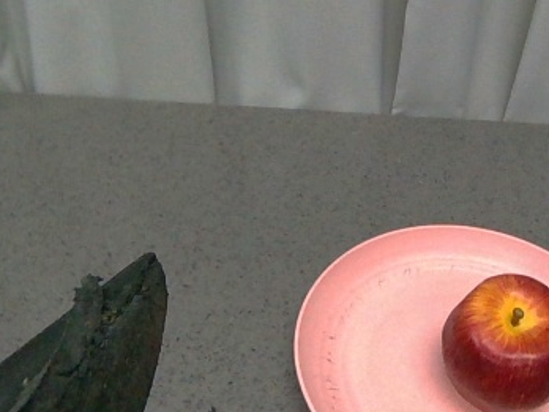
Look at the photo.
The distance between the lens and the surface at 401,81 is 65.6 cm.
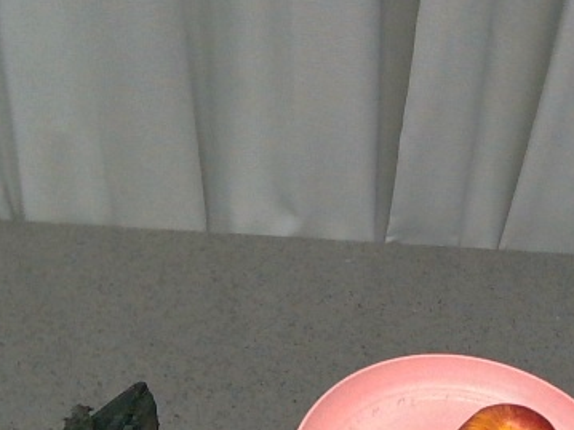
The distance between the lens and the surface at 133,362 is 52.9 cm.
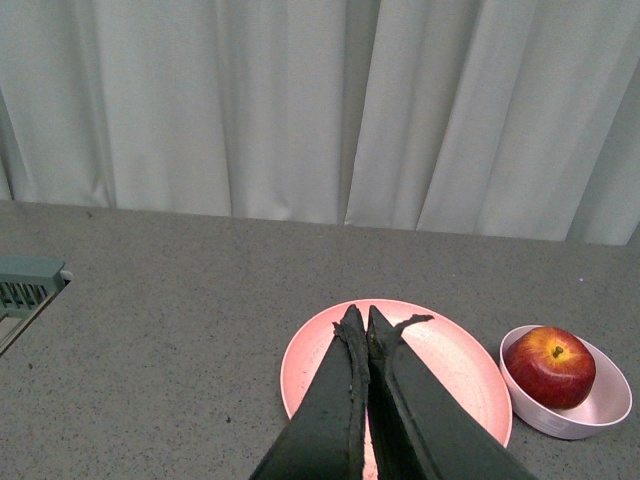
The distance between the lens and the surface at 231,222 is 68.7 cm.
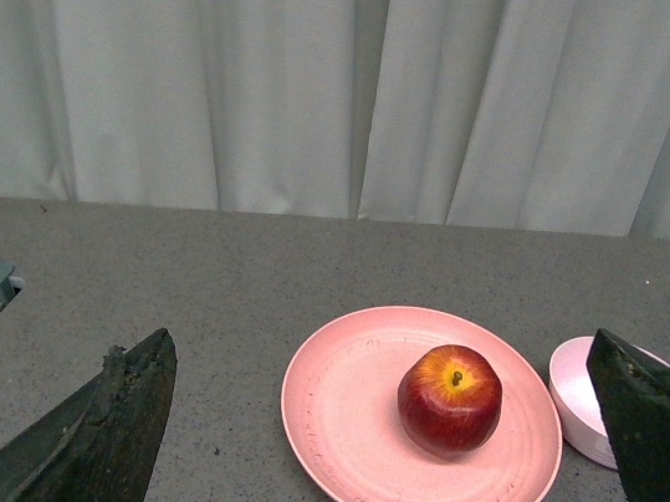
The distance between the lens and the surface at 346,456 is 38.8 cm.
